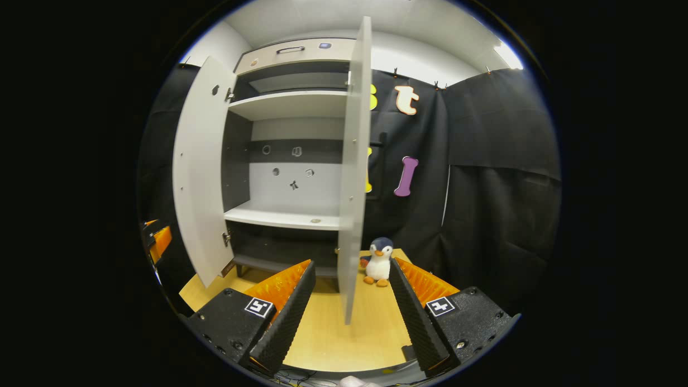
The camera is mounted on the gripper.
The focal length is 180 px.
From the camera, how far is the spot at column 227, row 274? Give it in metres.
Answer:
Around 0.647 m.
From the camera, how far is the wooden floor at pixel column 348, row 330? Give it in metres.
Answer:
Around 0.414 m.
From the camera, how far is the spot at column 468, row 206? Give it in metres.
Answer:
Around 1.020 m.
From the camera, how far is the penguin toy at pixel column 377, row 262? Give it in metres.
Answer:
Around 0.717 m.
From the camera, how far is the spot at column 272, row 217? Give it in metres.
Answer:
Around 0.597 m.
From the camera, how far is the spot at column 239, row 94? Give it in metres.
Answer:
Around 0.513 m.
